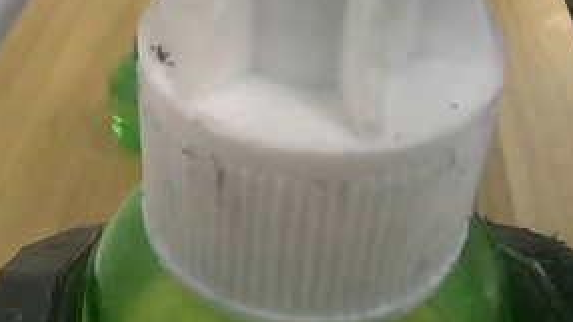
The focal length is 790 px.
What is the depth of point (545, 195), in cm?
30.5
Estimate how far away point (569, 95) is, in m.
0.36
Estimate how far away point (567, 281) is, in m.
0.07
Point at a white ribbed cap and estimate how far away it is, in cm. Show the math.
Position in the image: (323, 61)
Edges: (147, 16), (487, 16)
Span in pixels = 487 - 147 = 340 px
Actual span ≈ 2.5 cm
Depth = focal length × actual span / span in pixels = 790 × 2.5 / 340 = 5.8 cm
